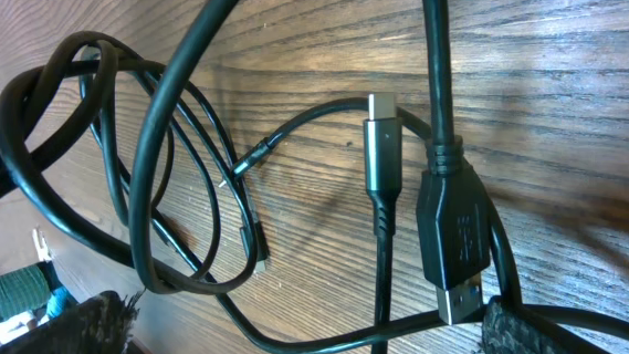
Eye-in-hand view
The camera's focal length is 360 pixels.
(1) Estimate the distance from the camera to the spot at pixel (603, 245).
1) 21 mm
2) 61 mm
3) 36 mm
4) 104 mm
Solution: 4
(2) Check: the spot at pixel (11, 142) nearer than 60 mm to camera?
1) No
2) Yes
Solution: 1
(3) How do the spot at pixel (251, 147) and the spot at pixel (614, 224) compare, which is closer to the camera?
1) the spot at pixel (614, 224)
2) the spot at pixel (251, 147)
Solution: 1
